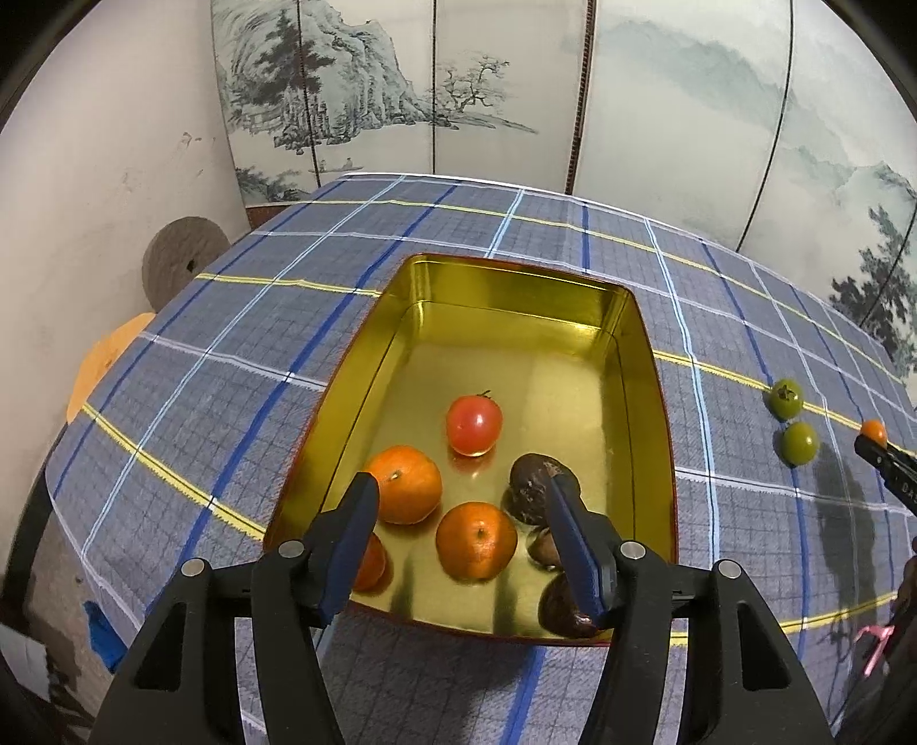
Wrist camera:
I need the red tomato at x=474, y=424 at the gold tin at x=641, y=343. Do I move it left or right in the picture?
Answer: right
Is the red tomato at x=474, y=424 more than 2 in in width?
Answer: no
